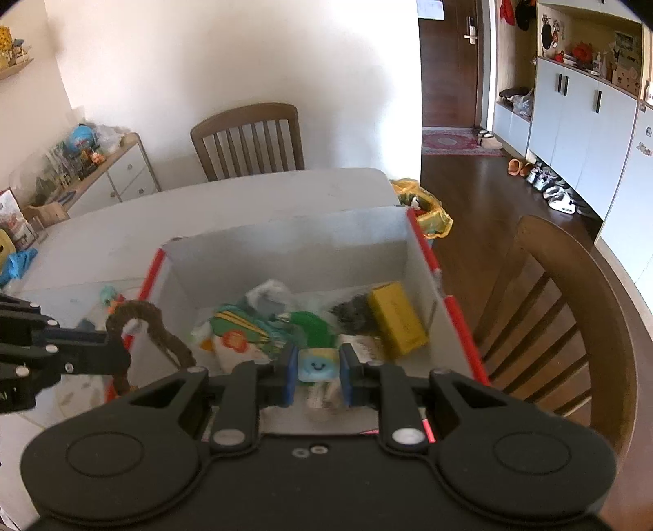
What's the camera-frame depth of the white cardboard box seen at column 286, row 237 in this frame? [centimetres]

That's 32.4 centimetres.

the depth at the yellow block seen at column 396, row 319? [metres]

0.286 metres, roughly.

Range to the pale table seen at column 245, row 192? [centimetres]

About 59.0 centimetres.

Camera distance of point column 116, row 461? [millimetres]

40 millimetres.

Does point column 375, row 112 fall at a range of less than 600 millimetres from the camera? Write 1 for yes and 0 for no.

0

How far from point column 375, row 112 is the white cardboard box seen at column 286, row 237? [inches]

About 42.4 inches apart.

